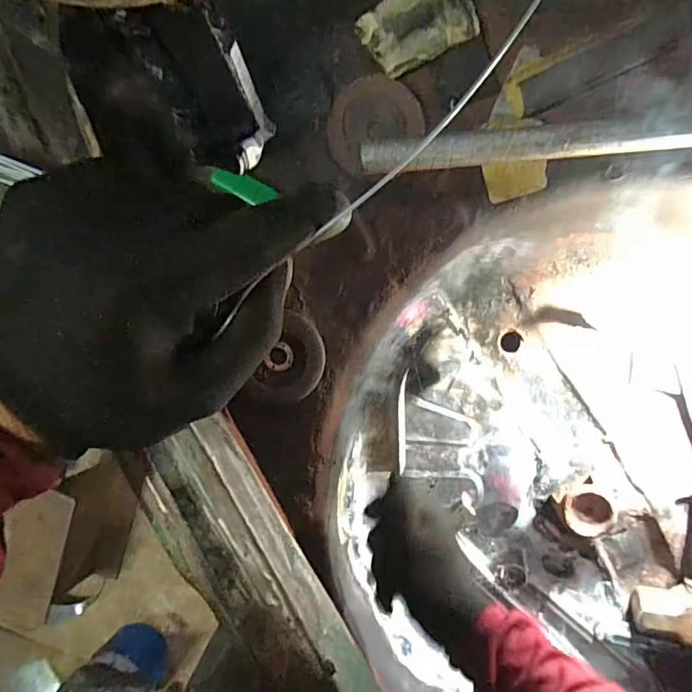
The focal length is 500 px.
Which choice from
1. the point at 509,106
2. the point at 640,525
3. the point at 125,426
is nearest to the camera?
the point at 125,426

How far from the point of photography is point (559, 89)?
1.346ft

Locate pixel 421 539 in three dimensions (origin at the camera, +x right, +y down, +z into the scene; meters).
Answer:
(0.066, 0.166, 0.418)

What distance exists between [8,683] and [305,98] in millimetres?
1653

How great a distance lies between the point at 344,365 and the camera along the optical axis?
47.4cm

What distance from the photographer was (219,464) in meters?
0.240

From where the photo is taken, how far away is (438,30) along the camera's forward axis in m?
0.431

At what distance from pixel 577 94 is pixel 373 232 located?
0.202m

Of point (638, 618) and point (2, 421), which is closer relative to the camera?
point (2, 421)

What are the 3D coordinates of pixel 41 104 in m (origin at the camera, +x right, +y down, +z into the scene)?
(-0.141, -0.112, 0.254)

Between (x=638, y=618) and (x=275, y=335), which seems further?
(x=638, y=618)

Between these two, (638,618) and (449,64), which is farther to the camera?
(638,618)

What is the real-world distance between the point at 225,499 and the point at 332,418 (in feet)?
0.821

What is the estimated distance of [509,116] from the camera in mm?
422

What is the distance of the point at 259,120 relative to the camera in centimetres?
43.7

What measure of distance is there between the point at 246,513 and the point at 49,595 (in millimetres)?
1209

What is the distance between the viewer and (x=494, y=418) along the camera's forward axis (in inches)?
22.69

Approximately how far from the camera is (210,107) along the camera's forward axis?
1.346 feet

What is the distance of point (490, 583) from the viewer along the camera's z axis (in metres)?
0.575

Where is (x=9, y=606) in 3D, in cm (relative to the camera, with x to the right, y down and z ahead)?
(-74.5, 58.1, 115.2)

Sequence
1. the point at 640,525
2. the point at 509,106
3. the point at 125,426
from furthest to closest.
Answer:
the point at 640,525 > the point at 509,106 > the point at 125,426

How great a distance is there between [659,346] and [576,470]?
6.68 inches

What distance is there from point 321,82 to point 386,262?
169mm
